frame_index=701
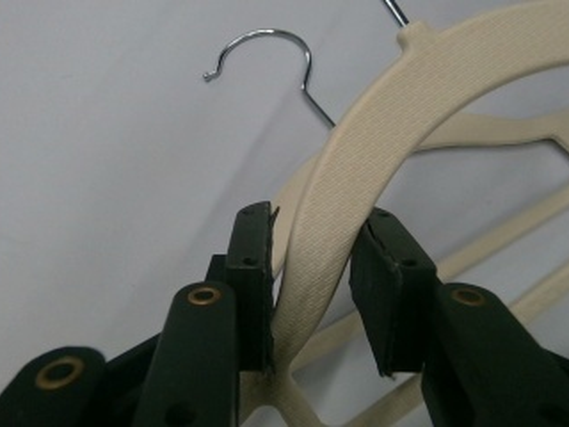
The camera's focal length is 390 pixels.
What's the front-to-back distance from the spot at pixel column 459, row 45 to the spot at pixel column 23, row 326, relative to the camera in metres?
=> 0.07m
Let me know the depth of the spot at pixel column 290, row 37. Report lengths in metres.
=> 0.19m
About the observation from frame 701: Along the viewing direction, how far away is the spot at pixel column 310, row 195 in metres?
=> 0.08m
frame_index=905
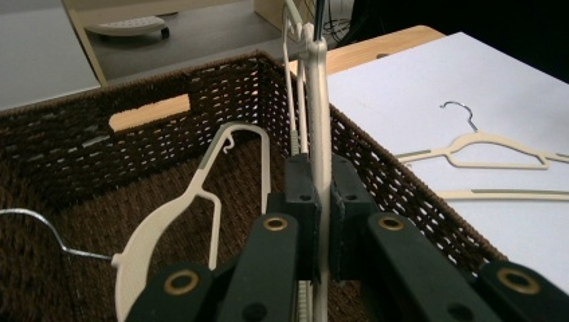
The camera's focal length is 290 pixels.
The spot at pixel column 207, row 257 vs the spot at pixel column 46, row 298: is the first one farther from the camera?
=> Yes
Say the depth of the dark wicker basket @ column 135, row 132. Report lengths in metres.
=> 0.30m
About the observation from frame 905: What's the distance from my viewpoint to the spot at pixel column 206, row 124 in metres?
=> 0.35m
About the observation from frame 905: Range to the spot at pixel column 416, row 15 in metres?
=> 1.33m
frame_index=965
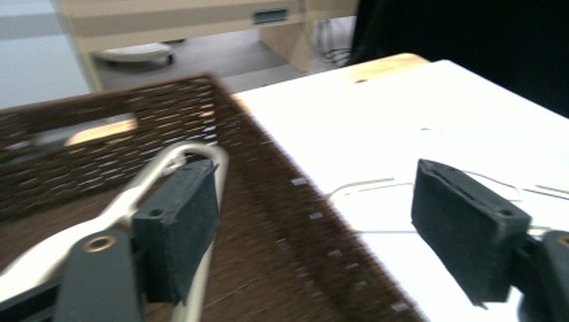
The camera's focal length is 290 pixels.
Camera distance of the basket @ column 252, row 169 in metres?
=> 0.30m
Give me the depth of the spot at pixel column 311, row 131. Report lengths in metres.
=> 0.46m
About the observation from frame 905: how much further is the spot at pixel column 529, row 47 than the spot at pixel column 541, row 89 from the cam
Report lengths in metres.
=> 0.37m
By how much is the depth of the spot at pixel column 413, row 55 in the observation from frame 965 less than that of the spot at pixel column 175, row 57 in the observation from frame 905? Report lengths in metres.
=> 0.86m
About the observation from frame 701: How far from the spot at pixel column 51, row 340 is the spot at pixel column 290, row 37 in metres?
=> 0.17m
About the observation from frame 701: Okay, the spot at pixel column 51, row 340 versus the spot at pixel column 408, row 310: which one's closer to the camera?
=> The spot at pixel column 408, row 310
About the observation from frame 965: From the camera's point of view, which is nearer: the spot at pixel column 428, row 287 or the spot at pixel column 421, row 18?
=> The spot at pixel column 428, row 287
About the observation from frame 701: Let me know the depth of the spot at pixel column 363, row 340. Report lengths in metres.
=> 0.13m
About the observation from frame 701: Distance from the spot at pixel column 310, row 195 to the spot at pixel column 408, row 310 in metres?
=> 0.03m
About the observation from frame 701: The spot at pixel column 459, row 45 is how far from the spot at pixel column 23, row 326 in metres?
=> 0.17m
